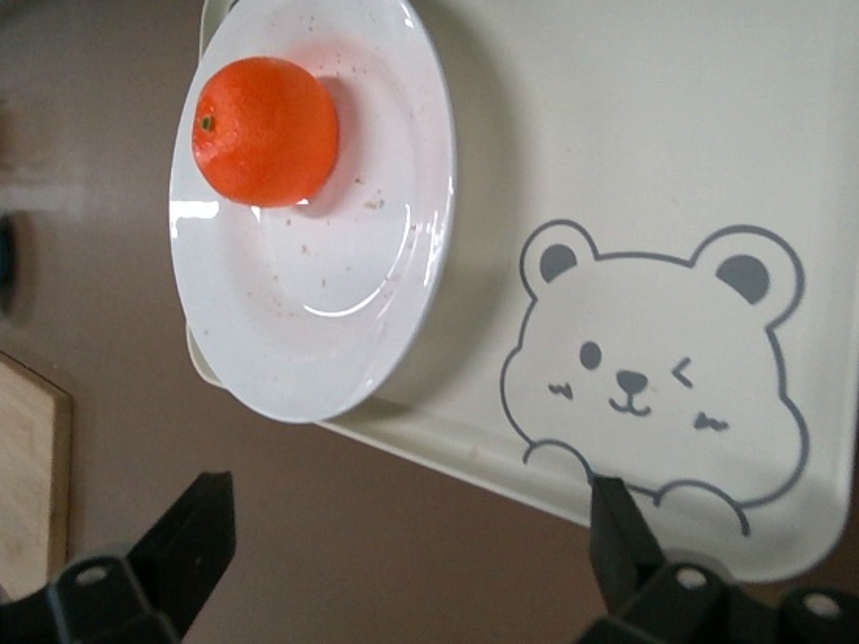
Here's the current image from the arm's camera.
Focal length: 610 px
Q1. Given the gripper's current pointing direction, how far ahead of the fingertips is the orange @ (267, 124)? Give it in cm.
A1. 12.6 cm.

Q2. Is the orange @ (267, 124) on the gripper's right or left side?
A2. Left.

Q3. Question for the scene: gripper goes 37 cm ahead in its facing direction — is the plate @ (305, 297) still beyond it? Yes or no?
A3. No.

Q4. For alignment with the plate @ (305, 297), is a rightward move of the end effector required? Yes or no?
A4. No.

Q5. How much do I need to move up or down, in my own frame, to center the gripper on the orange @ (267, 124)? Give it in cm.
A5. Up by 11.2 cm.

